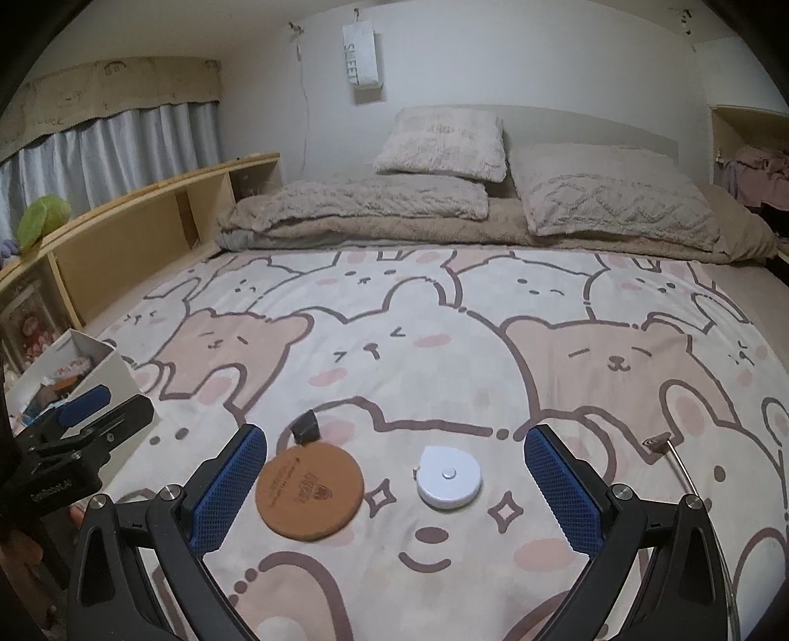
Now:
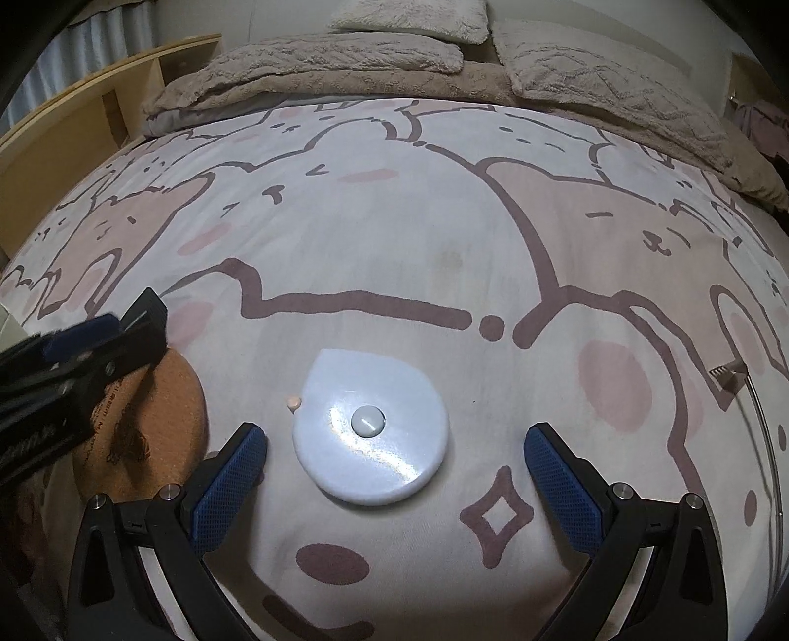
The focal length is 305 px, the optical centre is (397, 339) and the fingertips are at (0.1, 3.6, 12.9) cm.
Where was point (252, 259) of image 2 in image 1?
[372, 398]
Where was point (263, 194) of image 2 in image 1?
[363, 349]
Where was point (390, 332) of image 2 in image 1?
[455, 438]
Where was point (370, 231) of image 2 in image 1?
[439, 384]
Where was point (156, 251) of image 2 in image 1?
[287, 377]
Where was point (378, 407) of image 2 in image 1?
[453, 468]
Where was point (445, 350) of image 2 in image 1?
[480, 445]
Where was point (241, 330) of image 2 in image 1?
[376, 437]
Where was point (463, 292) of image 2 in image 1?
[489, 417]
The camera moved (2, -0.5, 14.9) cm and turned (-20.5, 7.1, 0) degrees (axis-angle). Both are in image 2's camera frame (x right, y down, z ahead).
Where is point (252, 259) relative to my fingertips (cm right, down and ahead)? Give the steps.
In image 1: (372, 398)
Lens distortion: too large to triangulate
Estimated depth ≈ 16.2 cm
Right of the camera ≈ -8.6 cm
Down from the camera ≈ -4.7 cm
From the fingertips = (right, down, depth) - fingertips = (-8.6, -4.7, 16.2) - (0.1, 3.6, 12.9) = (-8.7, -8.3, 3.3) cm
Between the fingers? no
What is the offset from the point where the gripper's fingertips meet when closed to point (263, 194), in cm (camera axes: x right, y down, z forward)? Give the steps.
In image 1: (363, 349)
Lens distortion: too large to triangulate
Estimated depth ≈ 21.6 cm
Right of the camera ≈ -11.2 cm
Down from the camera ≈ -12.1 cm
From the fingertips = (right, down, depth) - fingertips = (-11.2, -12.1, 21.6) - (0.1, 3.6, 12.9) = (-11.3, -15.7, 8.7) cm
Between the fingers? no
